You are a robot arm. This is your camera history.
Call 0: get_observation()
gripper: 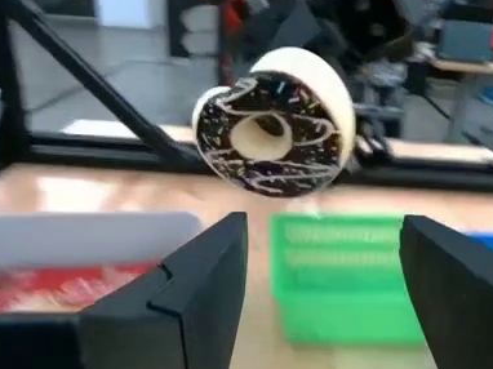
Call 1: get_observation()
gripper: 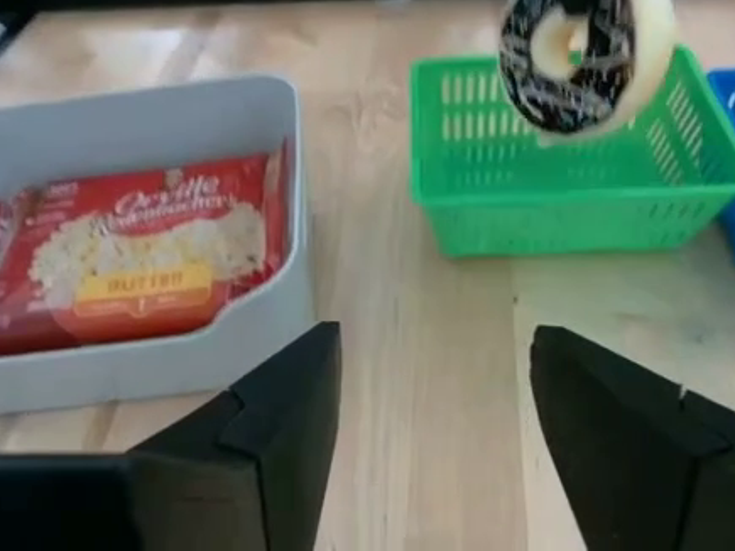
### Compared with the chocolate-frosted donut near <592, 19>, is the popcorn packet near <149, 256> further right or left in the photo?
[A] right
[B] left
[B]

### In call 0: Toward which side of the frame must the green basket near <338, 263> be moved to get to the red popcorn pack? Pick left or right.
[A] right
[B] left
[B]

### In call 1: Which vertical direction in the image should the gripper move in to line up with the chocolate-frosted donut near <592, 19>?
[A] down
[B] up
[B]

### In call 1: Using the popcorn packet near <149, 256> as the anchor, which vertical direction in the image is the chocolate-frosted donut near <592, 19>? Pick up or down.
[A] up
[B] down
[A]

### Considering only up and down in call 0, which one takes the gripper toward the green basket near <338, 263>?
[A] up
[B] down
[B]

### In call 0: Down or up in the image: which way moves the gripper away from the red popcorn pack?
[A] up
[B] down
[A]

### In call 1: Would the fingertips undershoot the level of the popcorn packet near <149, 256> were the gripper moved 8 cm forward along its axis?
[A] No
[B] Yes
[B]

